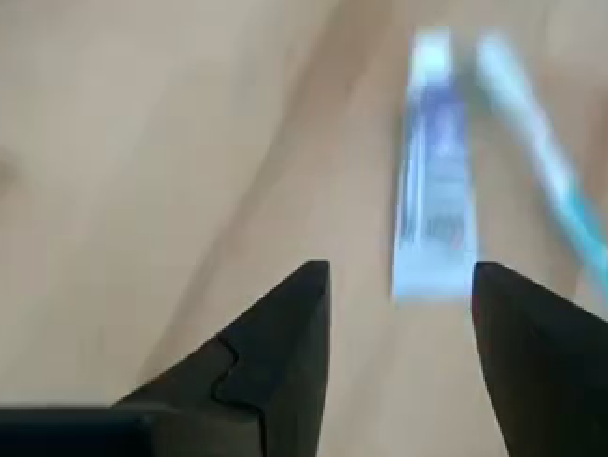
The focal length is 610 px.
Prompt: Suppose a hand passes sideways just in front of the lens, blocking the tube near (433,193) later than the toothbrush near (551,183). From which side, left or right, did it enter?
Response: right

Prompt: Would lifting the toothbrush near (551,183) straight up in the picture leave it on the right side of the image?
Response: yes

